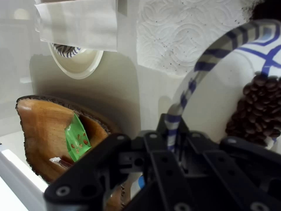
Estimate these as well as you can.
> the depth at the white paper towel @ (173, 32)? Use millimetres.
313 mm
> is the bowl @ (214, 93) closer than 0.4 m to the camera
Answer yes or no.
yes
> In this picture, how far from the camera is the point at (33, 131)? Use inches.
25.5 in
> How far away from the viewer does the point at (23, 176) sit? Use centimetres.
97.4 cm
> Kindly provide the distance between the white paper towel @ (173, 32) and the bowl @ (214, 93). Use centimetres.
10.5 cm
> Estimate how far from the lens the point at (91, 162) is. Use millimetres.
102 mm
